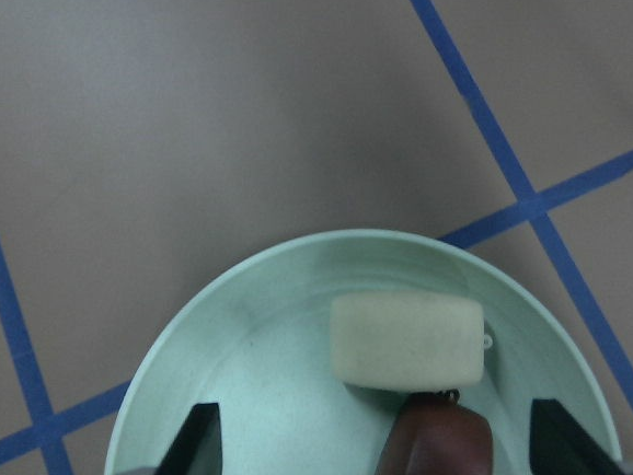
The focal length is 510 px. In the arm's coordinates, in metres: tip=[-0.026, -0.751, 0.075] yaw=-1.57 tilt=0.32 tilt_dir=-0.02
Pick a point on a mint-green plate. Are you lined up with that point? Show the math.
Mint-green plate: pixel (245, 347)
Spot straight below the gripper: (360, 393)
Offset right in the picture: about -0.050 m
Offset up in the picture: about 0.020 m
Picture right, in the arm's axes = (cos(yaw), sin(yaw)) = (cos(-1.57), sin(-1.57)) = (0.001, -1.000)
Picture up, in the arm's axes = (-sin(yaw), cos(yaw)) = (1.000, 0.001)
Move = offset right * picture right + offset up * picture up = -0.050 * (0.001, -1.000) + 0.020 * (1.000, 0.001) = (0.020, 0.050) m
New position = tip + move = (-0.026, -0.751) + (0.020, 0.050) = (-0.006, -0.701) m
Length of the move = sqrt(0.020^2 + 0.050^2) = 0.054 m
Lined up (within 0.02 m)? 0.054 >= 0.02, so no
